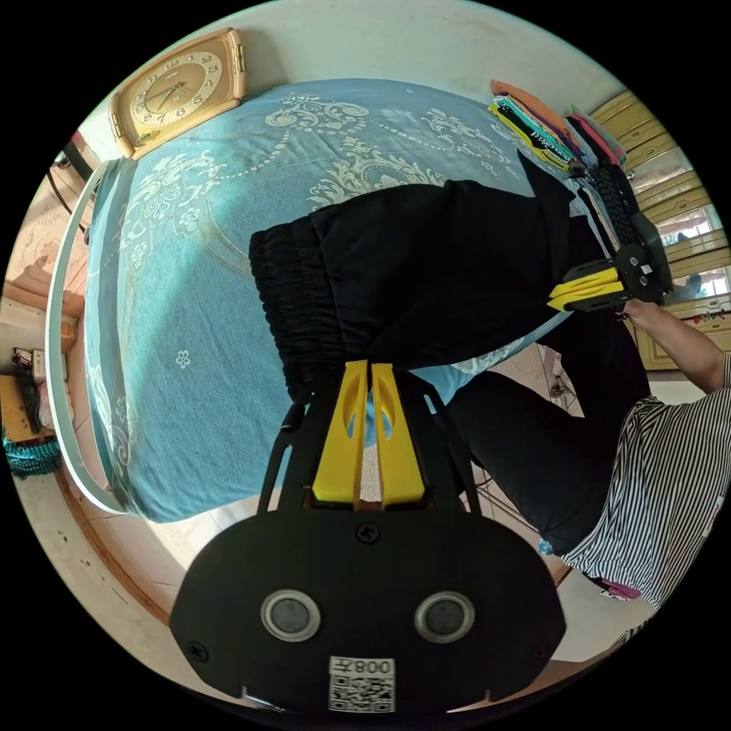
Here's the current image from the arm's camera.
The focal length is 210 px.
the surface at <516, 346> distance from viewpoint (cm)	39.7
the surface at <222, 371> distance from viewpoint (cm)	29.1
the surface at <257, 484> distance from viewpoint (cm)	30.2
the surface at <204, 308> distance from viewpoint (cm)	28.7
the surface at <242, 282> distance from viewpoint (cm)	30.2
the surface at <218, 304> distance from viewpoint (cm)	29.3
